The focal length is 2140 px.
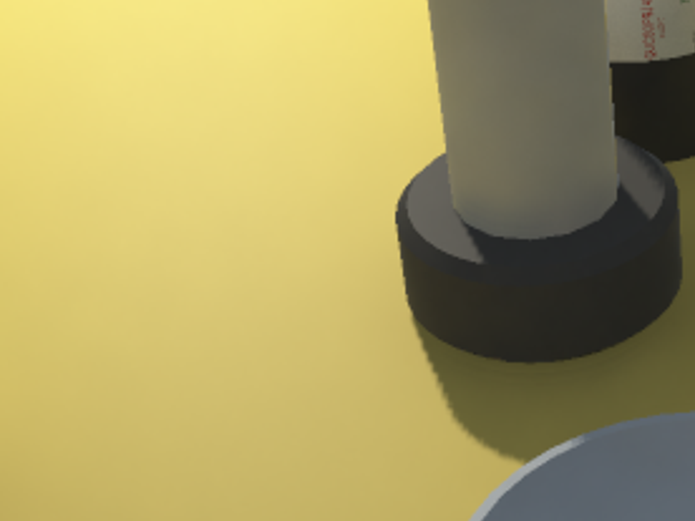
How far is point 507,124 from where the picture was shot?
1.978 feet

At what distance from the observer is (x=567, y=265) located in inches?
24.07

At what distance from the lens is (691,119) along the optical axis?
705 mm

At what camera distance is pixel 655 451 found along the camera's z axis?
55.0 cm

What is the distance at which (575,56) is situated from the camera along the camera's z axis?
0.595 m
